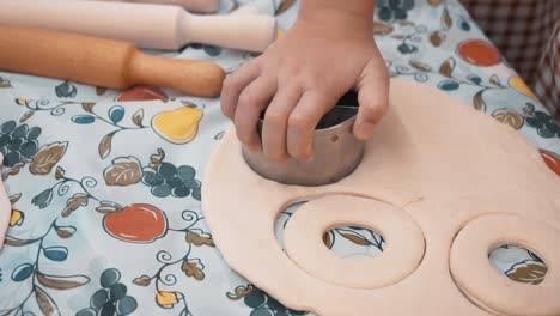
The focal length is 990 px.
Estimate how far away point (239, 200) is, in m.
0.672
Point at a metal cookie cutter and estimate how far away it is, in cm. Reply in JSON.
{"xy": [324, 147], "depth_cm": 65.9}
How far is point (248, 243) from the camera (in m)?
0.643
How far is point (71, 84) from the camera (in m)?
0.783
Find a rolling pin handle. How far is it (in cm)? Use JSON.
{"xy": [177, 74], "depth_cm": 76.6}
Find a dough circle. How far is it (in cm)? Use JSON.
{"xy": [353, 216], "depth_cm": 66.4}
